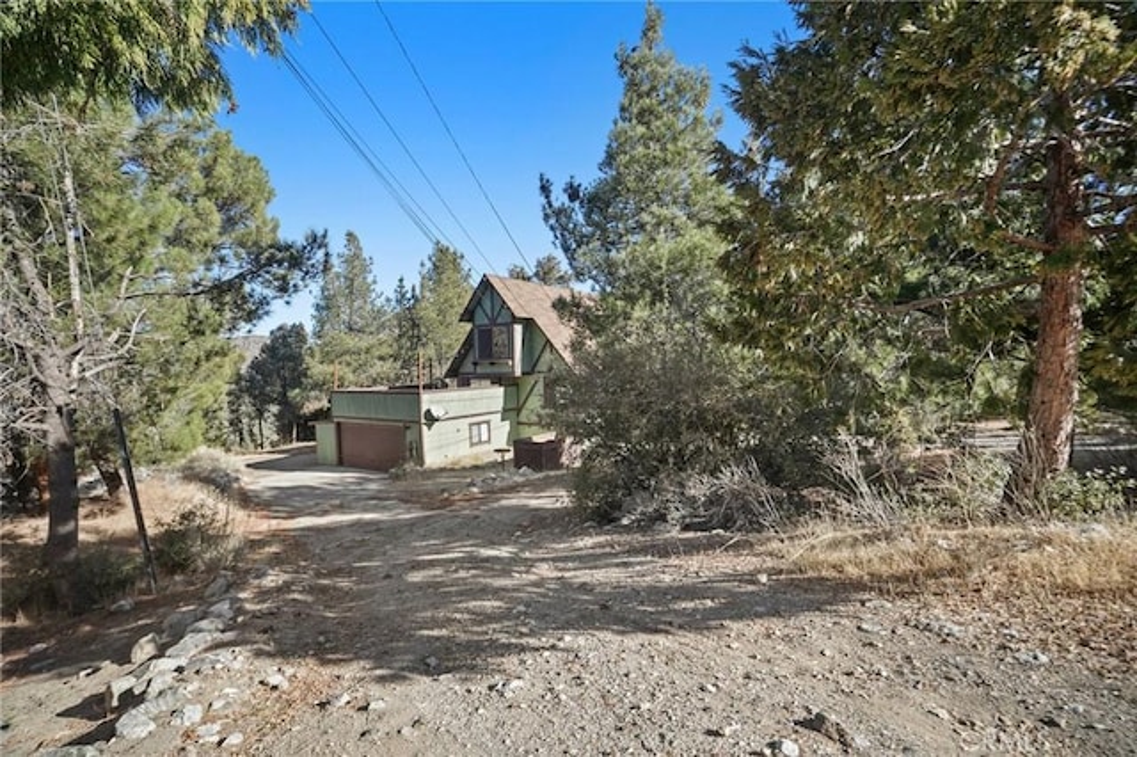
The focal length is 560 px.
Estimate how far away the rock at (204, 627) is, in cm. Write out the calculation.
Endpoints: (186, 630), (225, 625)
Real size ≈ 33.4 cm
Apparent size = √((225 − 186)² + (630 − 625)²) = 39 px
Depth = focal length × real size / apparent size = 560 × 33.4 / 39 = 479.6 cm
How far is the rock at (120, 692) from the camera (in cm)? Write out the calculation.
Endpoints: (104, 705), (136, 677)
Real size ≈ 28.9 cm
Apparent size = √((136 − 104)² + (705 − 677)²) = 43 px
Depth = focal length × real size / apparent size = 560 × 28.9 / 43 = 376.4 cm
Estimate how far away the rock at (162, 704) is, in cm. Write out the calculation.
Endpoints: (140, 712), (185, 688)
Real size ≈ 30.3 cm
Apparent size = √((185 − 140)² + (712 − 688)²) = 51 px
Depth = focal length × real size / apparent size = 560 × 30.3 / 51 = 332.7 cm
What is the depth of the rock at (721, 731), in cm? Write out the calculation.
Endpoints: (707, 733), (741, 725)
Real size ≈ 15.9 cm
Apparent size = √((741 − 707)² + (733 − 725)²) = 35 px
Depth = focal length × real size / apparent size = 560 × 15.9 / 35 = 254.4 cm
